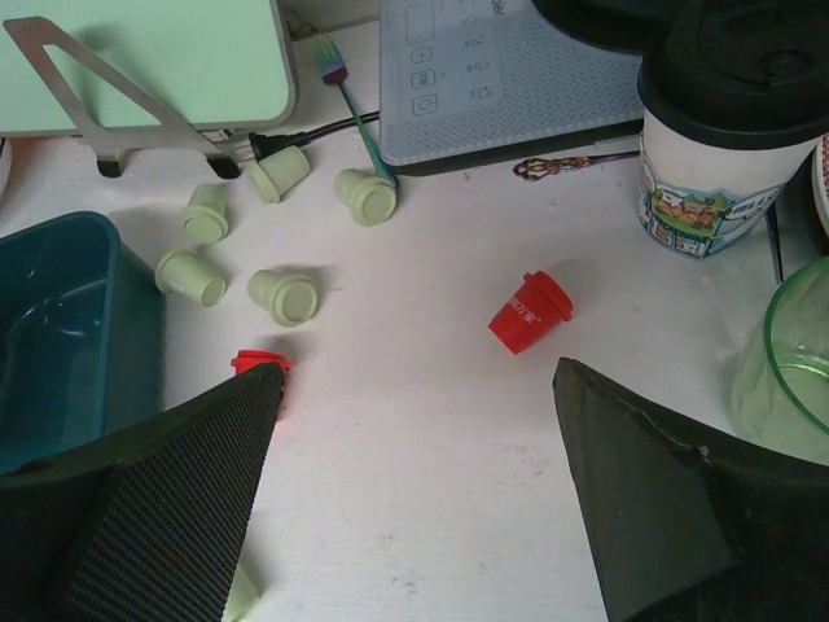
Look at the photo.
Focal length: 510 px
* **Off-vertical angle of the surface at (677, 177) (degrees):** 7
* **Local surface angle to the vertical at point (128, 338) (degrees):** 10
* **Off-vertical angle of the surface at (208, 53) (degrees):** 28
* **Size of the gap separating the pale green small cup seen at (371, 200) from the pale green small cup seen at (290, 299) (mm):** 55
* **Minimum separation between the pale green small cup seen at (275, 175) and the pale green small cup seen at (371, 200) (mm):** 42
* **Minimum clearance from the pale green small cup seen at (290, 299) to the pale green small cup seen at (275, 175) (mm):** 77
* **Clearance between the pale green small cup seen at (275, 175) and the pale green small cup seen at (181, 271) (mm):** 66
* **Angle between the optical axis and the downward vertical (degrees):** 30
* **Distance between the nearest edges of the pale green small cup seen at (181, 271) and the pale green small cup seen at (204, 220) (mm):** 24
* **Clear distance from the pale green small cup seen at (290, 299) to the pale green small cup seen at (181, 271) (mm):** 32
